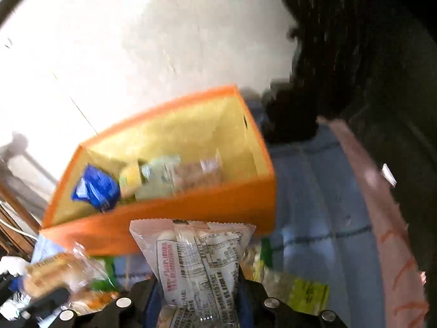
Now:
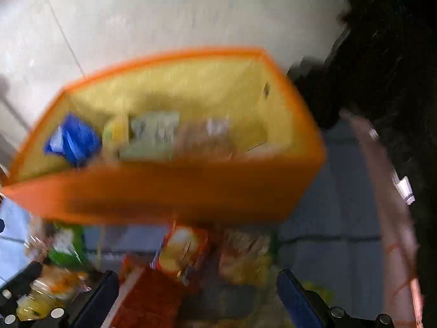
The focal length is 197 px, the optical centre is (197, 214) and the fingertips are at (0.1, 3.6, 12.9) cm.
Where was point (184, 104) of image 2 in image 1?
[182, 145]
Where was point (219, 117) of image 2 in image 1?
[212, 153]
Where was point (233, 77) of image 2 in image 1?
[217, 114]
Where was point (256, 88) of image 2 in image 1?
[237, 120]
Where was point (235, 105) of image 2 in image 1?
[224, 138]
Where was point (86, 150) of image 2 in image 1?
[107, 195]
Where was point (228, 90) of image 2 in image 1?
[215, 127]
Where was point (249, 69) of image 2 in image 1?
[227, 105]
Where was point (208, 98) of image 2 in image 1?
[201, 136]
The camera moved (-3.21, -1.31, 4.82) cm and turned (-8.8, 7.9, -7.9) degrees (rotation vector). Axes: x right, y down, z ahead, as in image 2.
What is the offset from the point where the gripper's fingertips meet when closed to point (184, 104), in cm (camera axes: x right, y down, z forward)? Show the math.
Match in image 1: (182, 145)
Lens distortion: too large to triangulate
Depth: about 27.5 cm
Right of the camera: about -2.1 cm
Down from the camera: about -17.2 cm
From the fingertips = (right, down, depth) - fingertips = (-2.1, -17.2, 27.5) - (0.1, 3.6, 12.9) = (-2.2, -20.8, 14.6) cm
Would closing now pinch that exact spot? no
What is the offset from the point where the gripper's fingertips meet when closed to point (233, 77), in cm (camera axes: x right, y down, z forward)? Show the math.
Match in image 1: (217, 114)
Lens distortion: too large to triangulate
Depth: about 22.6 cm
Right of the camera: about 5.1 cm
Down from the camera: about -19.5 cm
From the fingertips = (right, down, depth) - fingertips = (5.1, -19.5, 22.6) - (0.1, 3.6, 12.9) = (5.0, -23.1, 9.7) cm
Would closing now pinch that exact spot? no
